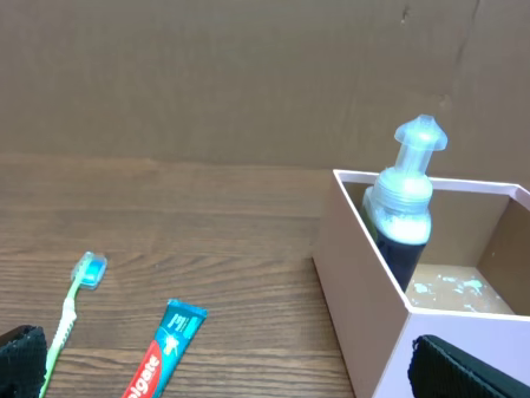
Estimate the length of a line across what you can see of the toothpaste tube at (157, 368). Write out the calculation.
Actual size ≈ 2.2 cm
Opposite edges: (142, 360), (170, 375)
Size in pixels = sqrt((170 - 142)^2 + (375 - 360)^2) = 32 px
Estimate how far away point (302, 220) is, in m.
0.483
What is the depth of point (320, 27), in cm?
52.0
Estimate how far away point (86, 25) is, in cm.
50.6
